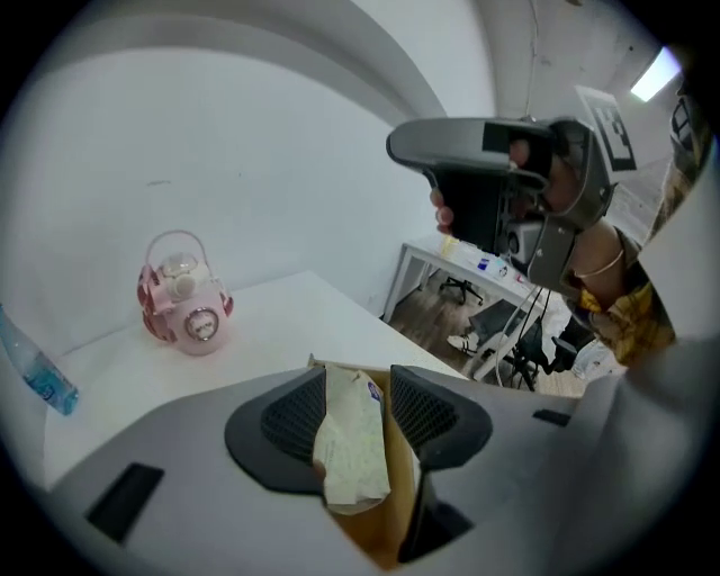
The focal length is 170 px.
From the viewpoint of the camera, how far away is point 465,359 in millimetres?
984

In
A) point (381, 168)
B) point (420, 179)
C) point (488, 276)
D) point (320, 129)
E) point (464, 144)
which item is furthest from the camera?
point (420, 179)

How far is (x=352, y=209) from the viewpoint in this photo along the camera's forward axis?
0.63 metres

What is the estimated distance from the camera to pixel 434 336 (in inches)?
44.50

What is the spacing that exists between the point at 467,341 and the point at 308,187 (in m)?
1.27

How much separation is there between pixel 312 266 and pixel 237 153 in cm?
41.2

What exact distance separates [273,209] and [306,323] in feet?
1.02

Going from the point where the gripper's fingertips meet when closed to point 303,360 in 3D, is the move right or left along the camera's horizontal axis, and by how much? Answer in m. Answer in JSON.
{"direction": "left", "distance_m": 0.111}

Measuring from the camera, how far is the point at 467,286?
62.57 inches

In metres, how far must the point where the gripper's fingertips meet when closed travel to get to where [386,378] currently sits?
0.14

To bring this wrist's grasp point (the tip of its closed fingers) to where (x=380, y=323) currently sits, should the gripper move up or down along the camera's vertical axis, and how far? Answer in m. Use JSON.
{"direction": "down", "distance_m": 0.034}

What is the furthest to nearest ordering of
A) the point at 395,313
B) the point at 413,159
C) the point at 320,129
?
the point at 395,313 > the point at 320,129 > the point at 413,159

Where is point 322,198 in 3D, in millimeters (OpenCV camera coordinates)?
(-121, -285, 508)

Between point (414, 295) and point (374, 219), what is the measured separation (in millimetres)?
972

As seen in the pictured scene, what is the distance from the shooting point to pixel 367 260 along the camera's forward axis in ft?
2.86

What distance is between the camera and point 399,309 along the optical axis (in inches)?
52.65

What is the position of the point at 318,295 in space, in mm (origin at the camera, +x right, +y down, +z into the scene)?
(-111, 24, 455)

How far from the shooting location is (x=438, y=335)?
45.07 inches

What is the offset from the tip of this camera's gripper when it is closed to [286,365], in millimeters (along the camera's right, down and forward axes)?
(-139, 87, 164)

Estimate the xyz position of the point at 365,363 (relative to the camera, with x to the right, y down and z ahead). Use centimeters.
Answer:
(1.0, 14.5, 30.1)

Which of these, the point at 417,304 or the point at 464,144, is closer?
the point at 464,144

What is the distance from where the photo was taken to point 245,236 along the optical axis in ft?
1.24

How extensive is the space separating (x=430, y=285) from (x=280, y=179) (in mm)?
1655

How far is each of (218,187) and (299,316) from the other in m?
0.35

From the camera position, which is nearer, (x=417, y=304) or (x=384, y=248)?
(x=384, y=248)

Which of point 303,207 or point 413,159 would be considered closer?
point 413,159

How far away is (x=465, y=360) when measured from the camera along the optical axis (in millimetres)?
977
